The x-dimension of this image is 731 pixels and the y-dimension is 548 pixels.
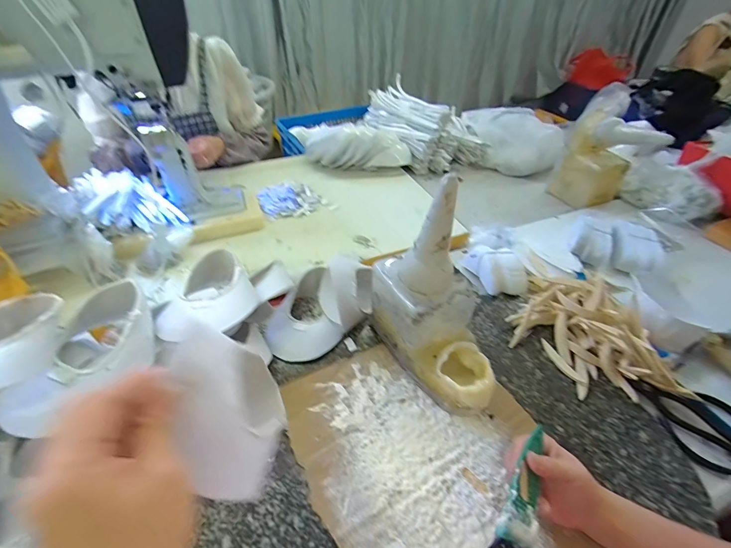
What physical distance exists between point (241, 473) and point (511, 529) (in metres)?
0.227

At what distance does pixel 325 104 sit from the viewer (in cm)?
213.8

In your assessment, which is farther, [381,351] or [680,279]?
[680,279]

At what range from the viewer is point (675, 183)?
0.757 m

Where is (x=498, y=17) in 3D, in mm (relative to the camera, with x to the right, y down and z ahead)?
(874, -1682, 2232)

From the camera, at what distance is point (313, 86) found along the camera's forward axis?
6.701 ft

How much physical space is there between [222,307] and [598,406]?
0.514 m

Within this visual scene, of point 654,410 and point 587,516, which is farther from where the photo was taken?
point 654,410

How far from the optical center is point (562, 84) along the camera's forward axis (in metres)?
2.237

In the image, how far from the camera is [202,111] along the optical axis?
3.073ft

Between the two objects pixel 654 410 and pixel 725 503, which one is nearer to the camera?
pixel 725 503

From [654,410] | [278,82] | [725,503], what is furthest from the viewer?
[278,82]

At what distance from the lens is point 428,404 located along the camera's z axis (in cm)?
44.4

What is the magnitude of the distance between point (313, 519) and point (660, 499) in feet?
1.248

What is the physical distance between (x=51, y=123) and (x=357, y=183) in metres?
0.948

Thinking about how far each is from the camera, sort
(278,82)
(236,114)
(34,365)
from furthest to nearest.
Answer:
(278,82) → (236,114) → (34,365)

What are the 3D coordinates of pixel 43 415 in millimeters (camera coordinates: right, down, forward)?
(-317, 139, 335)

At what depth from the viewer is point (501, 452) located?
1.314 feet

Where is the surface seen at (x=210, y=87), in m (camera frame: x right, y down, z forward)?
(-0.428, -0.514, 0.939)

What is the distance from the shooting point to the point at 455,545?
0.339 m

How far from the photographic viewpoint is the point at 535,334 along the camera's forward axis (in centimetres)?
53.9

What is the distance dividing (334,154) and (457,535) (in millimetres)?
849

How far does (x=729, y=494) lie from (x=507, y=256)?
0.398 m
